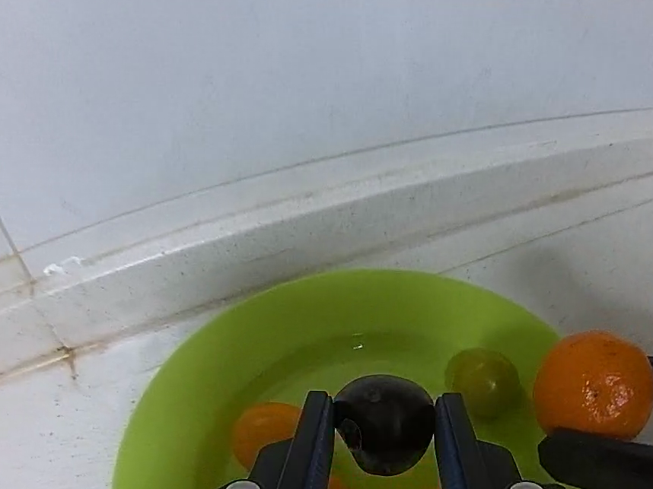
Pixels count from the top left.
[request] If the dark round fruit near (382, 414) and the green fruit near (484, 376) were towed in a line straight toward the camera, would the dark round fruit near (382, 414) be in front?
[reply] Yes
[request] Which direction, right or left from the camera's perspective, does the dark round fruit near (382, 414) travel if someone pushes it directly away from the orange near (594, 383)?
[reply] Left
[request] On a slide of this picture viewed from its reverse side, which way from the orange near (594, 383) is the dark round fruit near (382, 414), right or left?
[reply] Right
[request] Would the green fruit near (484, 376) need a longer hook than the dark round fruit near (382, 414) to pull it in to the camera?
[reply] Yes
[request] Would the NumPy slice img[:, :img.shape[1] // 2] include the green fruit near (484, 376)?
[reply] No
